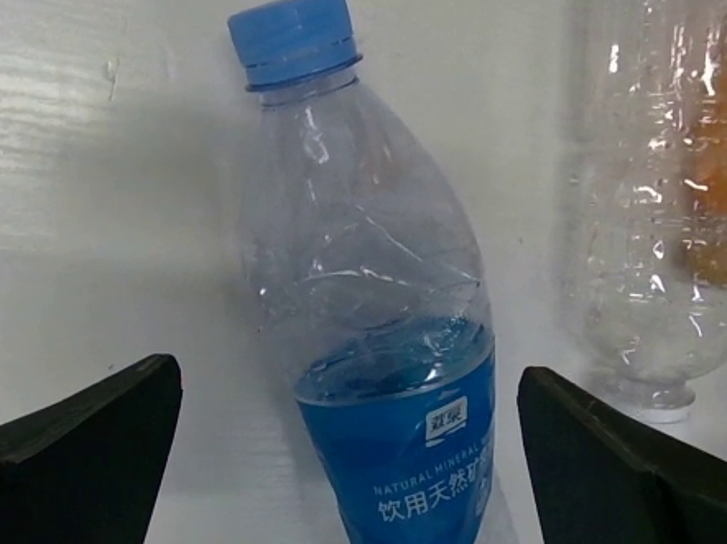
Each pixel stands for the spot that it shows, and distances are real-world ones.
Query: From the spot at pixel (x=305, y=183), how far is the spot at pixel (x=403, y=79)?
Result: 6.7 centimetres
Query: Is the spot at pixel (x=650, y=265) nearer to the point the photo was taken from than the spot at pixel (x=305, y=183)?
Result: no
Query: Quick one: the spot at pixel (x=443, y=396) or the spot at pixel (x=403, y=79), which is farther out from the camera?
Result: the spot at pixel (x=403, y=79)
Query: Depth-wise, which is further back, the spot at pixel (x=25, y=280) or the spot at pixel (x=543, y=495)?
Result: the spot at pixel (x=25, y=280)
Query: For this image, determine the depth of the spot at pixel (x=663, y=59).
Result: 26.3 centimetres
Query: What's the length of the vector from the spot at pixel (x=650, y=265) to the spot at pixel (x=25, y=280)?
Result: 22.0 centimetres
